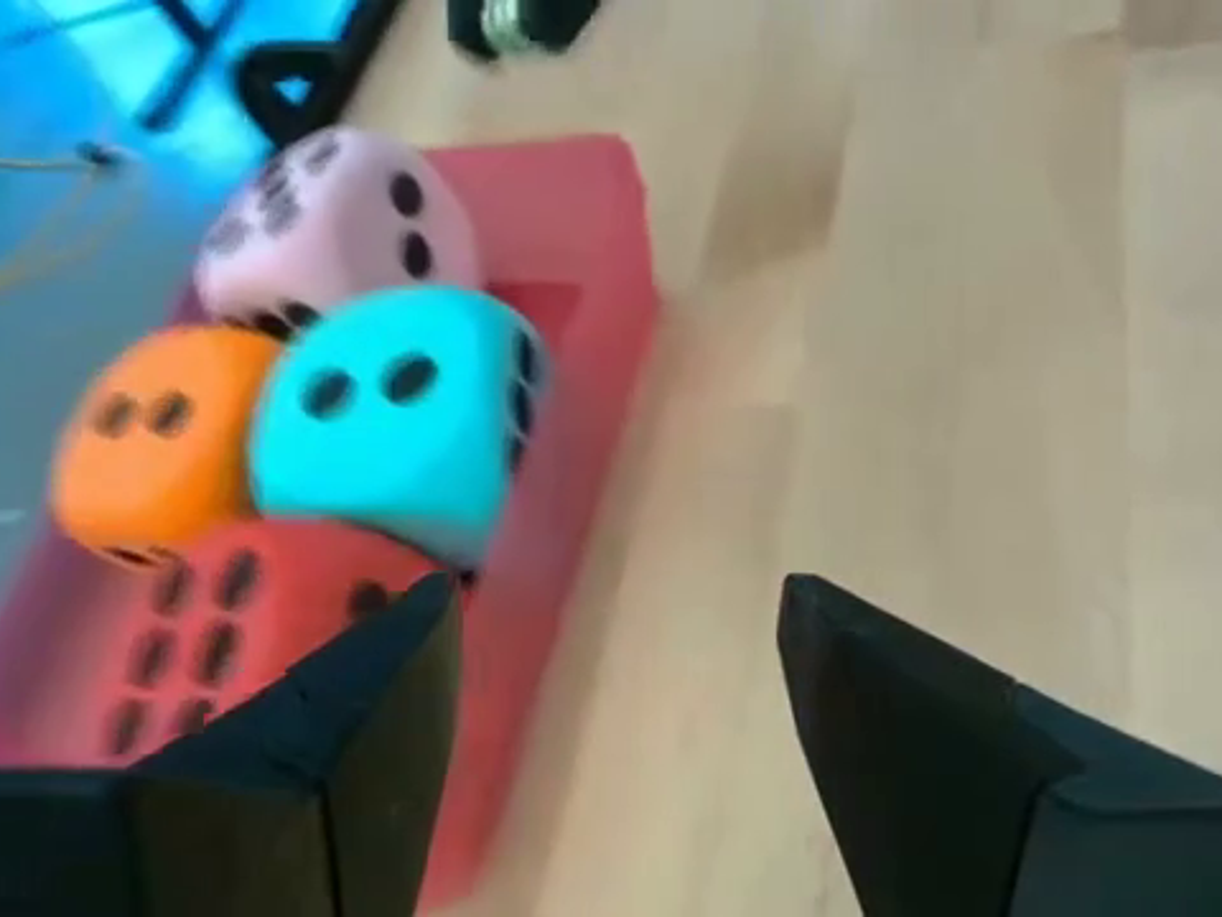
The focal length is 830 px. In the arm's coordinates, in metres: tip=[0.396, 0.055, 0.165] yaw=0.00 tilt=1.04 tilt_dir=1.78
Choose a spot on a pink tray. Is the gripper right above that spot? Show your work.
Pink tray: at (594, 205)
Where the gripper would land: (766, 859)
Offset right in the picture ≈ -0.018 m
Offset up in the picture ≈ 0.211 m
Picture right, in the arm's axes = (cos(yaw), sin(yaw)) = (cos(0.00), sin(0.00)) = (1.000, 0.000)
Picture up, in the arm's axes = (-sin(yaw), cos(yaw)) = (0.000, 1.000)
Move = offset right * picture right + offset up * picture up = -0.018 * (1.000, 0.000) + 0.211 * (0.000, 1.000) = (-0.018, 0.211) m
Goal = tip + move = (0.396, 0.055) + (-0.018, 0.211) = (0.378, 0.266) m
Distance to move = sqrt((-0.018)^2 + 0.211^2) = 0.212 m
Lined up (within 0.02 m)? 0.212 >= 0.02, so no
